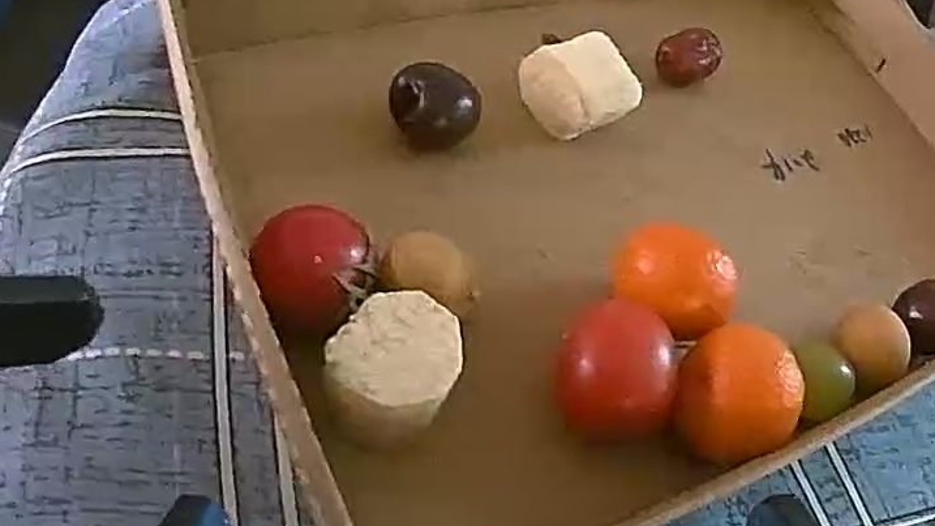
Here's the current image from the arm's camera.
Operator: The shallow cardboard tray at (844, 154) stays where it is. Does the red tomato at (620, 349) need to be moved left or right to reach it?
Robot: right
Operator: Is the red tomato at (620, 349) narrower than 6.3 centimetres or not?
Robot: yes
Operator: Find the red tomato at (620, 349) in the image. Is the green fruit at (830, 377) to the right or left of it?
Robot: right
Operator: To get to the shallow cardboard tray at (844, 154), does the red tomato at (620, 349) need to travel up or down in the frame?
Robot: up
